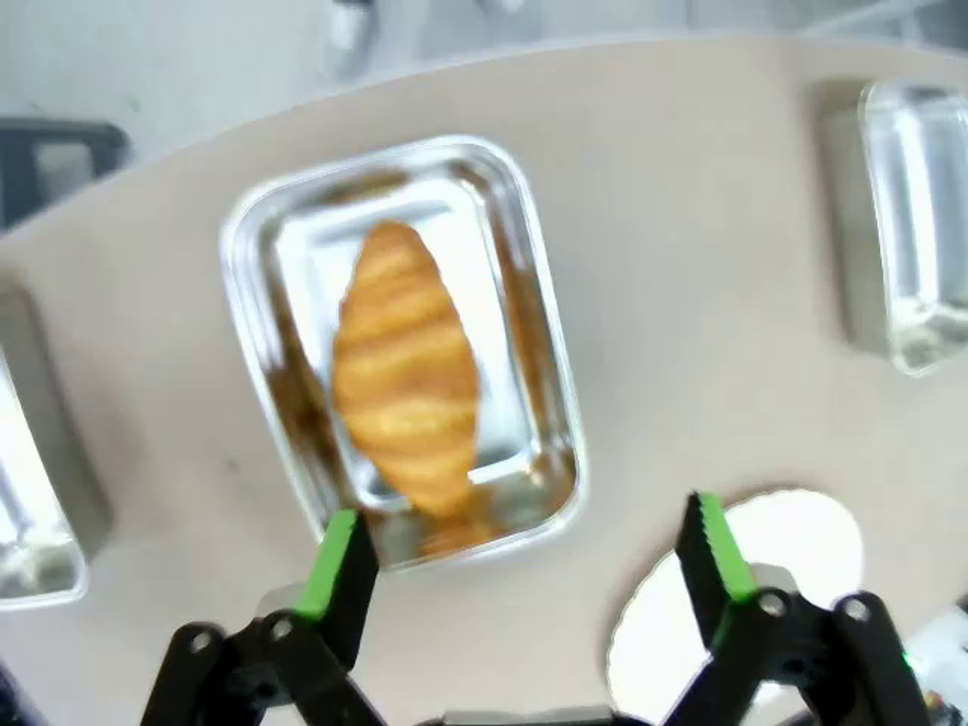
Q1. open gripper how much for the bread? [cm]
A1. 6.4 centimeters

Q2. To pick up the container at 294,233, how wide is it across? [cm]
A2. 13.0 centimeters

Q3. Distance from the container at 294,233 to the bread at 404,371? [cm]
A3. 8.7 centimeters

